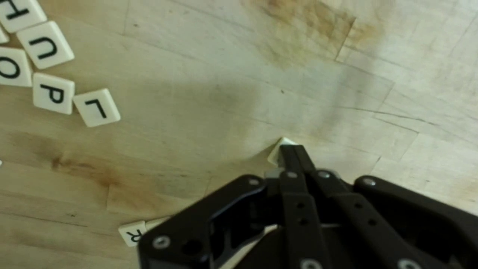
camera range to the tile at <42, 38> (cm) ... 13.2
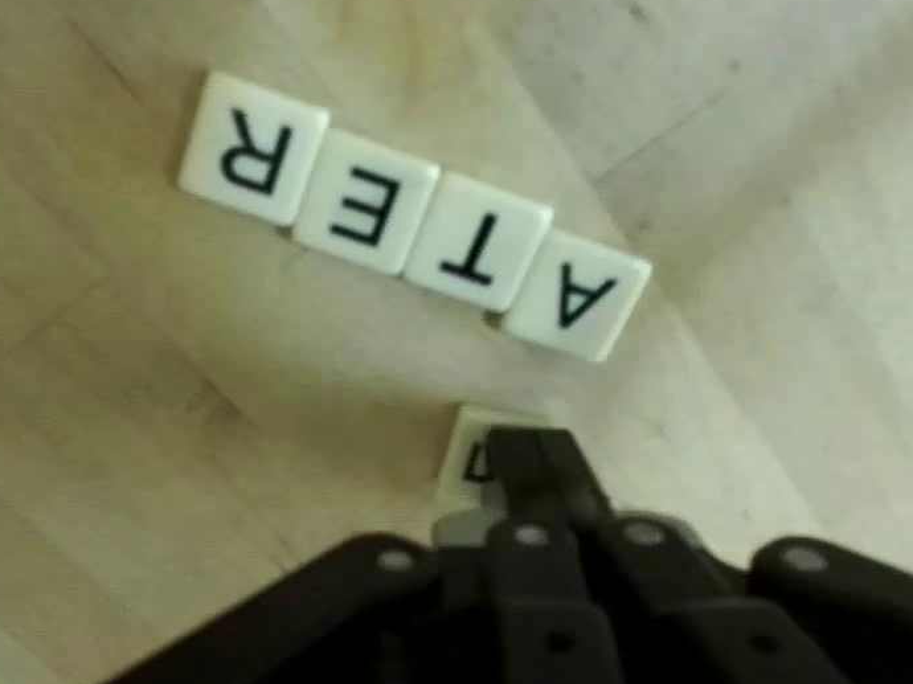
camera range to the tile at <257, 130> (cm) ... 14.4
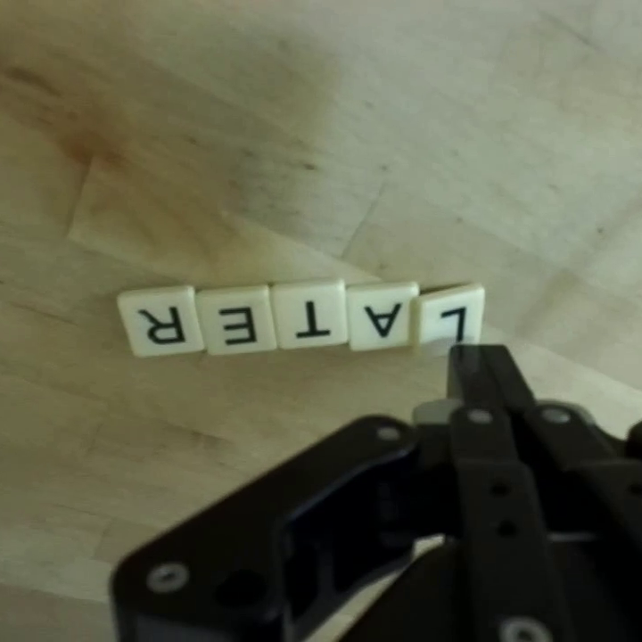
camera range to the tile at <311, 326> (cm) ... 17.1
